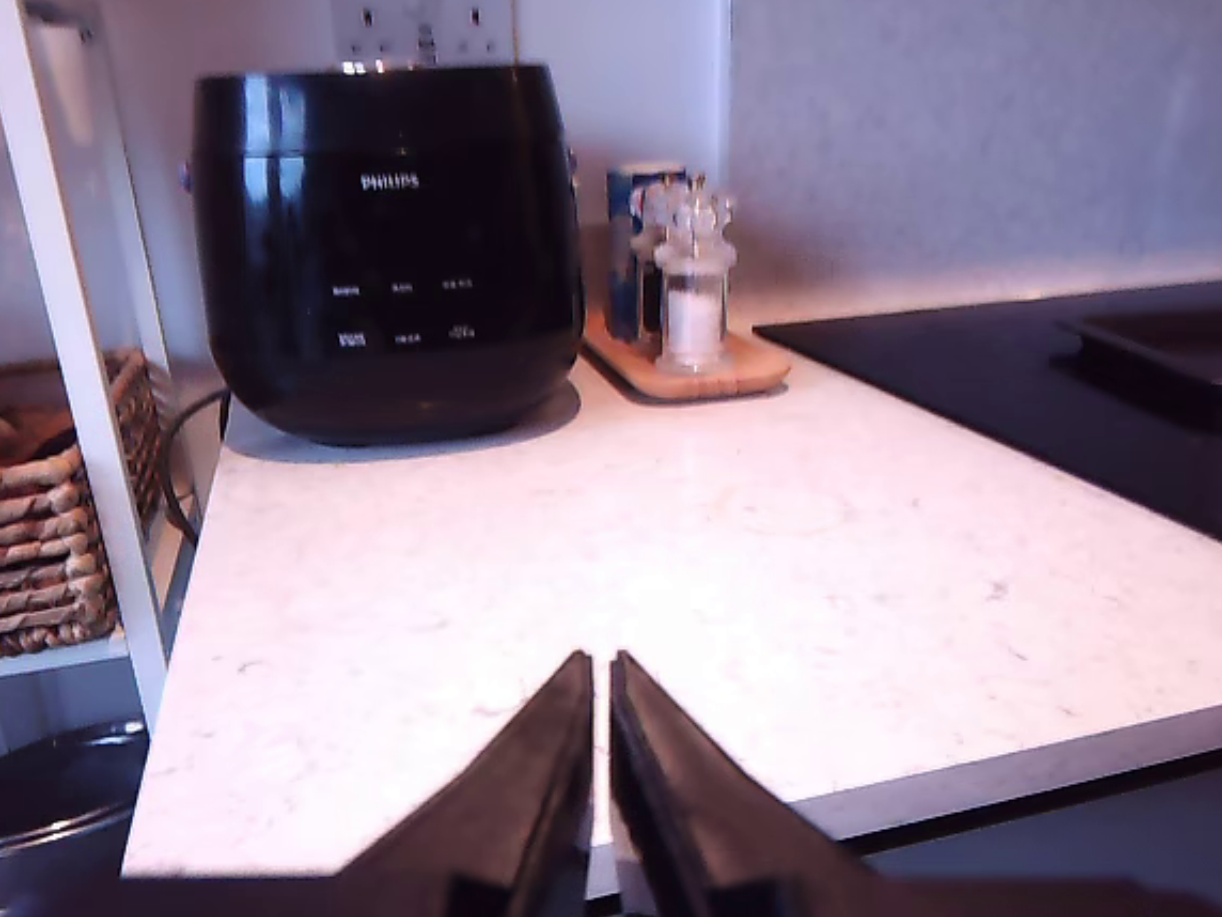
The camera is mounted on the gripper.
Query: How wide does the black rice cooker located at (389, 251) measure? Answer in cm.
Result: 22.1 centimetres
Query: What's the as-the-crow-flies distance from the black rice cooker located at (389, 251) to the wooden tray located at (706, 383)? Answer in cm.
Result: 25.7 centimetres
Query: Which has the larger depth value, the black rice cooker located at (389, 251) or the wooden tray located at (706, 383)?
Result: the wooden tray
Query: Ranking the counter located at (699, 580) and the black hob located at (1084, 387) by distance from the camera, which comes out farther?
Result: the black hob
